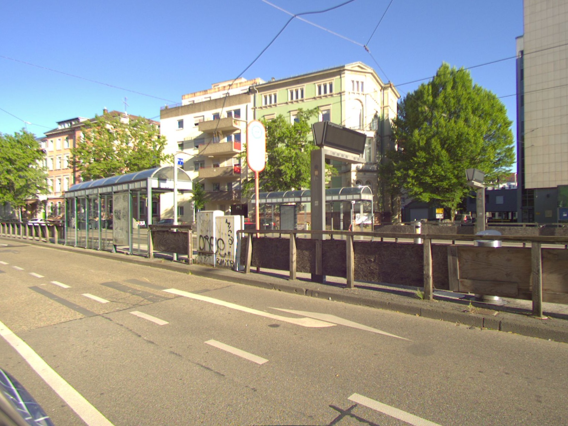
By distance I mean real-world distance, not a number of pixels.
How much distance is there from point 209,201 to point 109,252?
27.8m

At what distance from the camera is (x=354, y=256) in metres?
6.41

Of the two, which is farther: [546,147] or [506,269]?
[546,147]

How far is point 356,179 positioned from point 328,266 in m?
28.4

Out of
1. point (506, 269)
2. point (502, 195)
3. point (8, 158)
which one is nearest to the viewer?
point (506, 269)

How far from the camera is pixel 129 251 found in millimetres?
14367

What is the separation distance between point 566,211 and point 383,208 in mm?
16726

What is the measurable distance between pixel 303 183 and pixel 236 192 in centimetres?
1271

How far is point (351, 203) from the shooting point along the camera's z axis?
797 inches

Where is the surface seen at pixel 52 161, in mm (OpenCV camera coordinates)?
(-39264, -8508, 61255)

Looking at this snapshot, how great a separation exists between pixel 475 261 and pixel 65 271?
10.2 meters

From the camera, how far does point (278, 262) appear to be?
7.74m

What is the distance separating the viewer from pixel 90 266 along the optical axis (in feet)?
35.7

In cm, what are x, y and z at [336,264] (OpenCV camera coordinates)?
(100, 94, 669)

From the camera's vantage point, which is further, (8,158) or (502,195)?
(502,195)

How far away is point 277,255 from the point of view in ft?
25.4

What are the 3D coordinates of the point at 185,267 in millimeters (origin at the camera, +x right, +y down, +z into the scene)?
(-2630, 1418, 9617)

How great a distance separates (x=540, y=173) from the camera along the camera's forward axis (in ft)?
106

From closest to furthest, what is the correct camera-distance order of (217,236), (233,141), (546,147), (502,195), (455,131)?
(217,236), (455,131), (546,147), (233,141), (502,195)

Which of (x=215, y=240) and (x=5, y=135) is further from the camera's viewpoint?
(x=5, y=135)

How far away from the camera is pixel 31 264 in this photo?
1179cm

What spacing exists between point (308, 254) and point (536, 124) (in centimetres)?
3553

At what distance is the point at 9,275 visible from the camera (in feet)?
31.7
